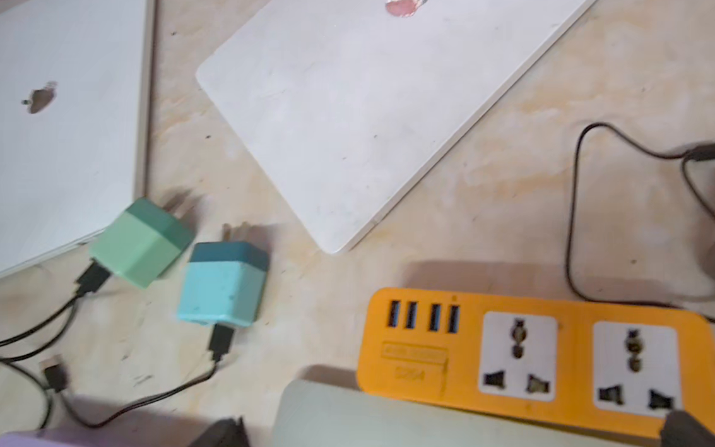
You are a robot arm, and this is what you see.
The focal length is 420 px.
Out of point column 585, row 287 and point column 711, row 391, closest to the camera is point column 711, row 391.
Point column 539, row 220 lies at roughly 22.8 centimetres from the camera.
The camera sees point column 708, row 55 at a depth of 21.4 centimetres.
Point column 272, row 406 lies at a distance from point column 585, row 287 of about 18.8 centimetres.
The segment joining point column 708, row 55 and point column 711, row 391 has a length of 18.4 centimetres.
The estimated depth of point column 272, row 406 from the camera is 26.4 centimetres.
